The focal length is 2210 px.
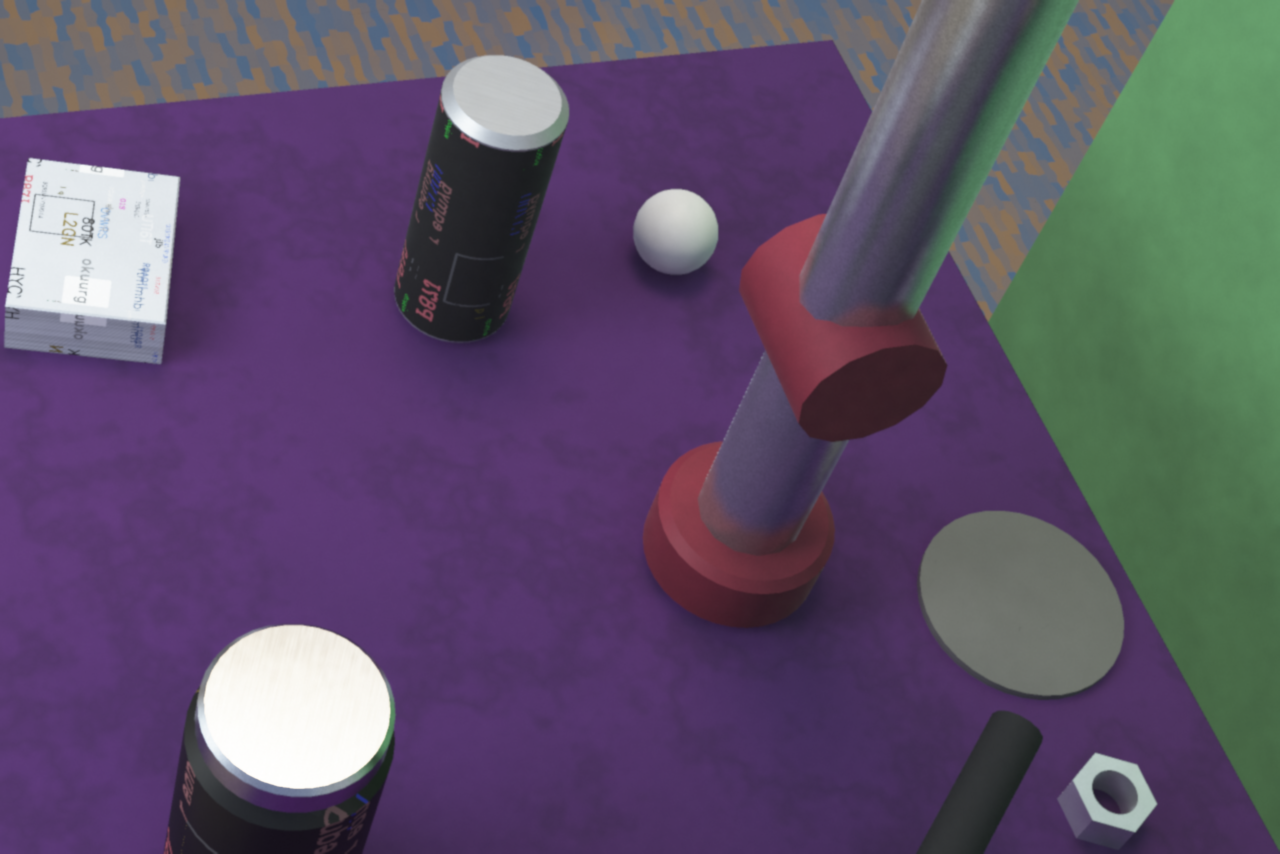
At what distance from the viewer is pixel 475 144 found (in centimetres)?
88.7

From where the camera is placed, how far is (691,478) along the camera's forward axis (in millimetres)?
931

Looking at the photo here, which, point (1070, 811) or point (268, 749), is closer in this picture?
point (268, 749)

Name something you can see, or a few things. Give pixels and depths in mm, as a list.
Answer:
- jar [283,747]: 690 mm
- ball [675,232]: 1015 mm

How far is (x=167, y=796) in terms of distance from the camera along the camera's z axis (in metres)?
0.827

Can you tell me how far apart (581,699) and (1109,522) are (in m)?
0.614

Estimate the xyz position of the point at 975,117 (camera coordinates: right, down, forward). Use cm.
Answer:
(10.8, -10.0, 71.2)

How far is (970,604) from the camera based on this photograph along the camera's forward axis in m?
0.967

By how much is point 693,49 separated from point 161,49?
51.1cm

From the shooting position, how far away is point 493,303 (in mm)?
969

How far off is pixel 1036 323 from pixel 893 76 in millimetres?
750

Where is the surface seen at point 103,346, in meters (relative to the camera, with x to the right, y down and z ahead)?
(-0.226, -0.034, 0.931)

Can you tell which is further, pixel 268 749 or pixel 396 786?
pixel 396 786

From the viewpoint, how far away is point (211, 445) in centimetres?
92.5

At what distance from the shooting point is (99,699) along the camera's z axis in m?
0.844

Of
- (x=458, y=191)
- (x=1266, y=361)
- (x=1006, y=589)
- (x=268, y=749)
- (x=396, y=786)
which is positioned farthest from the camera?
(x=1266, y=361)

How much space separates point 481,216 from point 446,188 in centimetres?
1.9

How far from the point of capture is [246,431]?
93.3cm
